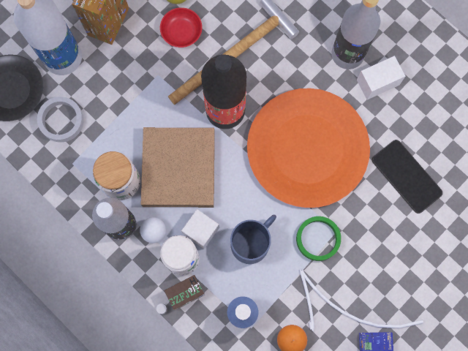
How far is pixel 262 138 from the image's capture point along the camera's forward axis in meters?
1.65

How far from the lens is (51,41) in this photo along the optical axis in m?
1.51

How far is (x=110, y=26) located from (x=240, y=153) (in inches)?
15.70

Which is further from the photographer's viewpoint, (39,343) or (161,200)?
(39,343)

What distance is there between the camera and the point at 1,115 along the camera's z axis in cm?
165.8

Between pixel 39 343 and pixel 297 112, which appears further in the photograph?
pixel 39 343

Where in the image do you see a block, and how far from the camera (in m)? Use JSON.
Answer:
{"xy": [380, 77], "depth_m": 1.624}

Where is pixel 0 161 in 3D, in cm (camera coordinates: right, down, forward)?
(-75.9, -4.4, 243.2)

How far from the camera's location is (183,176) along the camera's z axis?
1608 mm

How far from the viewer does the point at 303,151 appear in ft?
5.42

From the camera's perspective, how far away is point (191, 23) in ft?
5.61

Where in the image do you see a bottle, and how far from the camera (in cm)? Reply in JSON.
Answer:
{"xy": [224, 91], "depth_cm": 142.4}

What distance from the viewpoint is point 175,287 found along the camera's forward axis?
1547mm

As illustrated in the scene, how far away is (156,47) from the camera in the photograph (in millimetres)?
1705

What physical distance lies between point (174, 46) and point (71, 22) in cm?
25.0

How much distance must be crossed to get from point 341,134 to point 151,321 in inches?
39.25

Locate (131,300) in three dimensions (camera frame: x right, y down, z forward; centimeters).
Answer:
(-31.9, 39.0, 234.4)

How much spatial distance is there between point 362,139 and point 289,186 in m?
0.19
